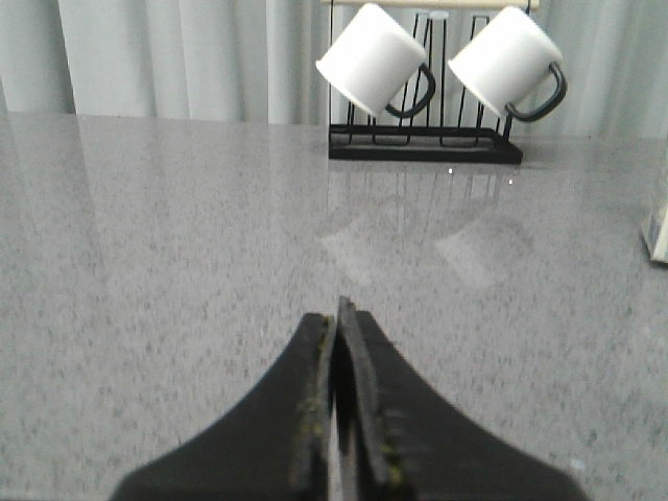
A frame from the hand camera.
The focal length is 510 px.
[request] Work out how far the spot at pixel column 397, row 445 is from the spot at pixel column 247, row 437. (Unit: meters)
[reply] 0.019 m
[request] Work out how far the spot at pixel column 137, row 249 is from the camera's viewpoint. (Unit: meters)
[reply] 0.366 m
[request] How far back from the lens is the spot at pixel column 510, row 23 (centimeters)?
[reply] 52.4 cm
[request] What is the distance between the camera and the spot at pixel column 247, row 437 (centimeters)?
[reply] 6.7 cm
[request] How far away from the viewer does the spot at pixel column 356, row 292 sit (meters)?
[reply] 0.319 m
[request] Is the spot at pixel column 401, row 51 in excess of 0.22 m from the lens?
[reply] yep
